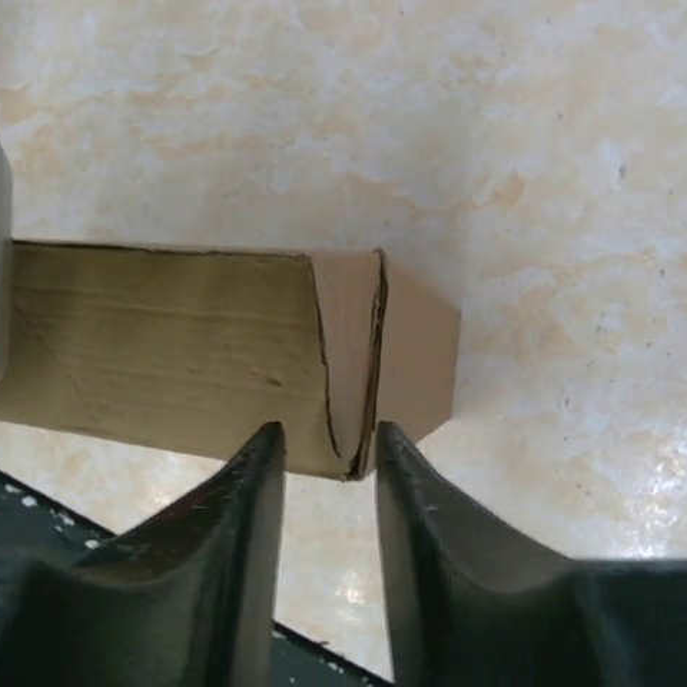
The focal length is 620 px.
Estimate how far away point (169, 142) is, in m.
0.399
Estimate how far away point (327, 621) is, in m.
0.355
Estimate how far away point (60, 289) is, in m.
0.193
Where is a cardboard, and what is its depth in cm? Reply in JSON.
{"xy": [179, 347], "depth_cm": 18.0}
